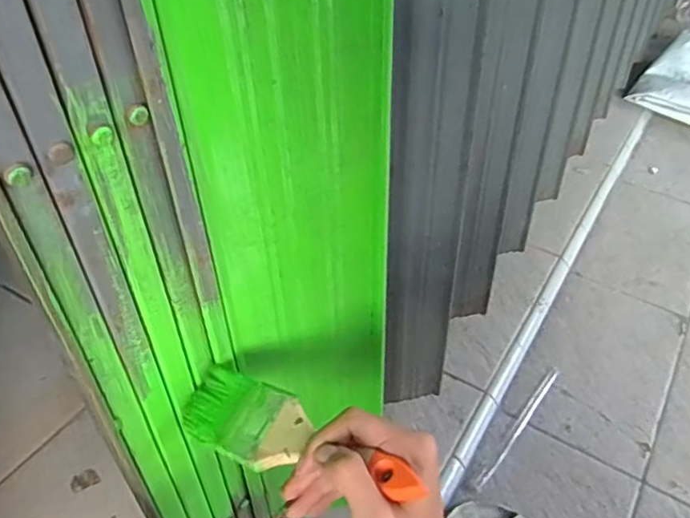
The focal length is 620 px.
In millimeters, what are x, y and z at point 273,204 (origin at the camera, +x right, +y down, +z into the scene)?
(-42, -33, 373)

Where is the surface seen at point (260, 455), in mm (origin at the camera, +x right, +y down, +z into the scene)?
(-49, 115, 372)

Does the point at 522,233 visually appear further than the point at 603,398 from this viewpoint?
Yes

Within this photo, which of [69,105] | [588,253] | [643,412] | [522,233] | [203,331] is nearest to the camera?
[69,105]

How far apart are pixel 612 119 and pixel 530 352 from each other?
1.902ft

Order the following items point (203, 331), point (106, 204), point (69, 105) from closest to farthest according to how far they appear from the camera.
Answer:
point (69, 105) < point (106, 204) < point (203, 331)

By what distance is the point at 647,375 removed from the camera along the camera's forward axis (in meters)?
0.81

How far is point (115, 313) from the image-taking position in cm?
34.6

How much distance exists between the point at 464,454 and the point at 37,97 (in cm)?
61.0

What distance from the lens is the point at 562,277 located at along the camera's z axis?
3.049 feet

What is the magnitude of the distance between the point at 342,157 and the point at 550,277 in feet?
2.12

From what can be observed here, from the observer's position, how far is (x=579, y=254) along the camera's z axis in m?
0.96

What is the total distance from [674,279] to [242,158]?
82.1 cm

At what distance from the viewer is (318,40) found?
0.31m

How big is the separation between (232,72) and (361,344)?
0.23m

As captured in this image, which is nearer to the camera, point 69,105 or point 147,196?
point 69,105

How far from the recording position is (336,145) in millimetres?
349

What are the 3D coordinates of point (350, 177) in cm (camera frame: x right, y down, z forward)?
(0.4, -4.9, 36.5)

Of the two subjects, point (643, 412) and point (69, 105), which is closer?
point (69, 105)

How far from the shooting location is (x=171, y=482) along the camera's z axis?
1.522ft

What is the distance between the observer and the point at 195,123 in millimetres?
324

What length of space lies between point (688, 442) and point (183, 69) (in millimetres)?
729

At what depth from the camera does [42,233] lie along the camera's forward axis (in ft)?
0.95
